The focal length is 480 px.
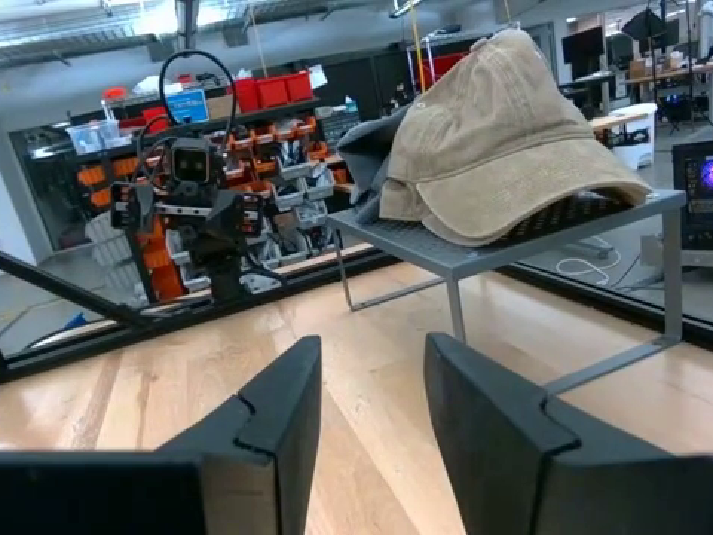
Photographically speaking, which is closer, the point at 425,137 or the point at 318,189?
the point at 425,137

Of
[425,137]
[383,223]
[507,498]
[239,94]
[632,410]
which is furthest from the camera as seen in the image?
[239,94]

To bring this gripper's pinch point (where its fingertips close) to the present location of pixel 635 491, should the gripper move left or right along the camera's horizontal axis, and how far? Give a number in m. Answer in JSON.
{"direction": "right", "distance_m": 0.022}

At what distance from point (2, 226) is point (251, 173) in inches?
144.25

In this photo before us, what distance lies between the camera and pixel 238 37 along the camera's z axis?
4906mm

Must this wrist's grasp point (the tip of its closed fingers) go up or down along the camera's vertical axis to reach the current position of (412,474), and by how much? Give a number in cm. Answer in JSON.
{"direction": "down", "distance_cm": 13.3}

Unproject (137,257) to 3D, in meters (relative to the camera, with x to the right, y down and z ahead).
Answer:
(-1.254, -0.056, 2.639)

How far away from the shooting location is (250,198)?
60.1 cm

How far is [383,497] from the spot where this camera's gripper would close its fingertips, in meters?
0.266

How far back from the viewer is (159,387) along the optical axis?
566 mm

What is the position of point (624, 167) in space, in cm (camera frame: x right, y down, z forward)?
(19.8, -7.4, 36.7)

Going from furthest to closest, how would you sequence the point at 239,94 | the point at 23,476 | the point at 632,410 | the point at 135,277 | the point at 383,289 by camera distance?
1. the point at 135,277
2. the point at 239,94
3. the point at 383,289
4. the point at 632,410
5. the point at 23,476

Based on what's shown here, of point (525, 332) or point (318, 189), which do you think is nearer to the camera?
point (525, 332)

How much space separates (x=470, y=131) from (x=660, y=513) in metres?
0.390

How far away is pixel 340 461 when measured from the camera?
0.377m

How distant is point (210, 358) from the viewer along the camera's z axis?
61.2 centimetres

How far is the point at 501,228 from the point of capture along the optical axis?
345 mm

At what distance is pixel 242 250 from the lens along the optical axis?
2.454ft

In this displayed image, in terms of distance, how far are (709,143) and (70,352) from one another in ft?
8.517

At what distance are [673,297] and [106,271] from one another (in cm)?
298.0

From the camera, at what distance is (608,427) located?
65 mm

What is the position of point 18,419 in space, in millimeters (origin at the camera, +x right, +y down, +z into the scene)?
(-417, 188, 554)

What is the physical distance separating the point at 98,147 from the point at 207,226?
2.586 metres

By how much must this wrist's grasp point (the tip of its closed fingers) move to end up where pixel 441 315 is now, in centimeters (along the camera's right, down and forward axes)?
(10.2, 4.1, 49.2)

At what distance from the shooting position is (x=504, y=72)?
15.76 inches

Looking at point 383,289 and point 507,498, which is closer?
point 507,498

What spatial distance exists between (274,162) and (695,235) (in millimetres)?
2050
